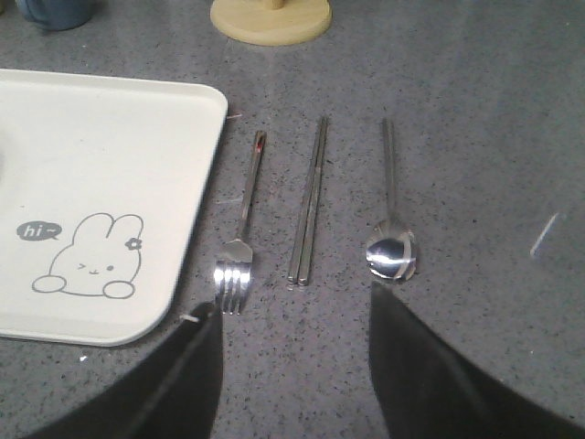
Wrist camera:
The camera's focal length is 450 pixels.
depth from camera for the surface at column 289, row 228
Around 13.4 in.

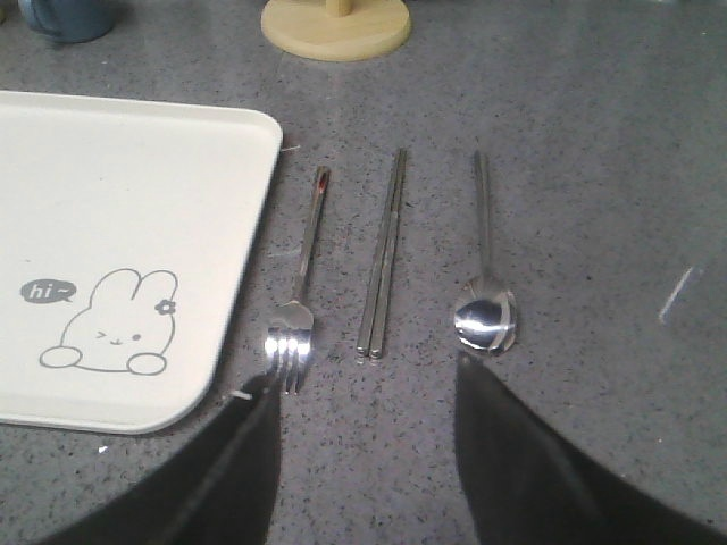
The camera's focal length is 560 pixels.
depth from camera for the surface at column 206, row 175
Around 15.9 in.

